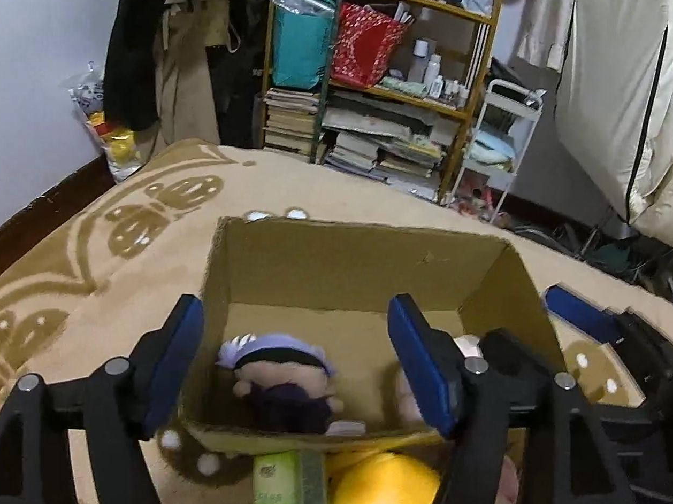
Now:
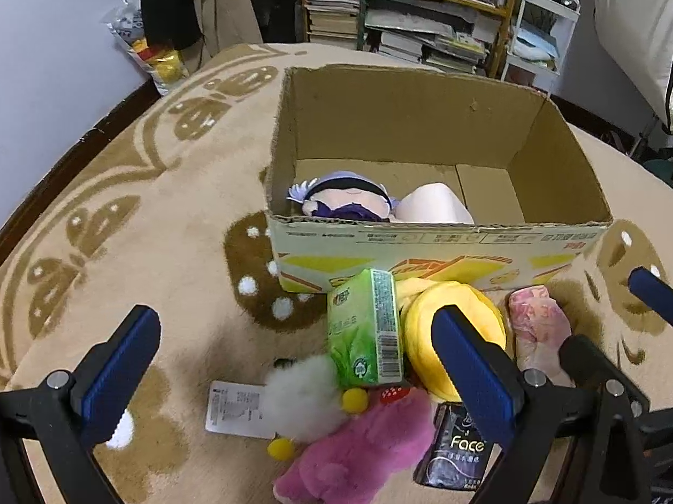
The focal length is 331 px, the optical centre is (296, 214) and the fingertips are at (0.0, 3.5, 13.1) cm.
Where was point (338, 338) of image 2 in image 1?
out of view
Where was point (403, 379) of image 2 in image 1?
out of view
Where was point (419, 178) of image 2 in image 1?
[360, 330]
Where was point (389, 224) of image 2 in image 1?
[316, 439]
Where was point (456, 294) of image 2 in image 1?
[389, 476]
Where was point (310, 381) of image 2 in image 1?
out of view
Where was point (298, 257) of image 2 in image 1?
[219, 441]
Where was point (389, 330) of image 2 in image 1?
out of view
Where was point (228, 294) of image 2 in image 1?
[151, 446]
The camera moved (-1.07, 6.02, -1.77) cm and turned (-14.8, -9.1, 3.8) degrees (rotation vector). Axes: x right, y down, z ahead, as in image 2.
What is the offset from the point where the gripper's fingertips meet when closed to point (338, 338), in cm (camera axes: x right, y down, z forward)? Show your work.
In image 1: out of view, so can't triangulate
Depth ≈ 20.2 cm
Right of the camera ≈ 2.8 cm
Down from the camera ≈ 8.0 cm
Offset = (right, down, depth) - fingertips = (2.8, 8.0, 20.2) - (0.0, 3.5, 13.1) = (2.8, 4.5, 7.1) cm
Between the fingers? no
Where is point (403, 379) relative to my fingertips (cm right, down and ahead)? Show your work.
In image 1: out of view, so can't triangulate
Depth ≈ 17.4 cm
Right of the camera ≈ 6.5 cm
Down from the camera ≈ 9.9 cm
Offset = (right, down, depth) - fingertips = (6.5, 9.9, 17.4) - (0.0, 3.5, 13.1) = (6.5, 6.4, 4.3) cm
Between the fingers? no
